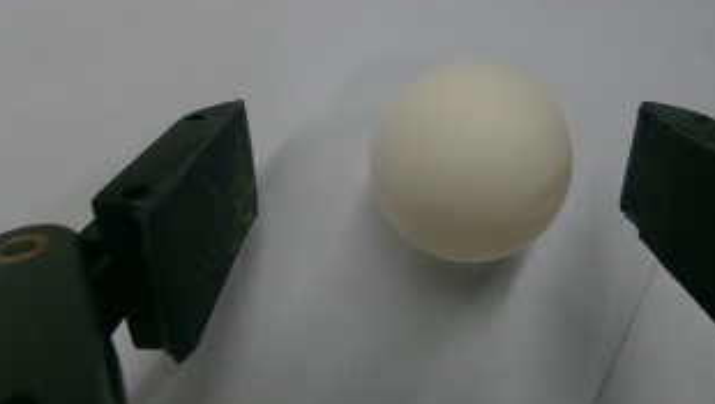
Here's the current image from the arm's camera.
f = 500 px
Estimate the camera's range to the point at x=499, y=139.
3.2 inches
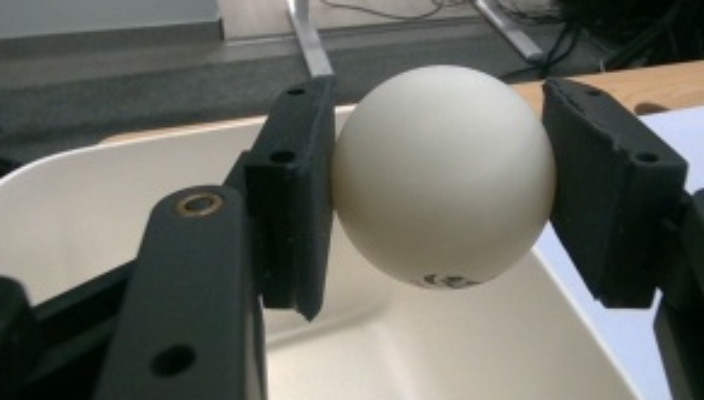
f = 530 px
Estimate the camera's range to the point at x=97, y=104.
60.7 inches
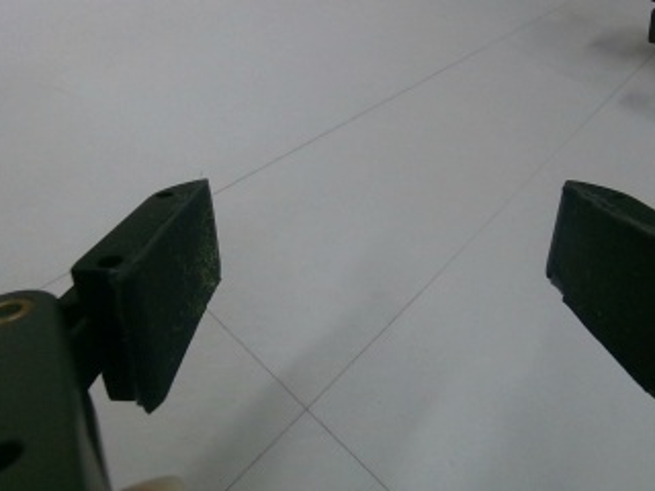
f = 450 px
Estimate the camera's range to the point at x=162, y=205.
3.6 inches
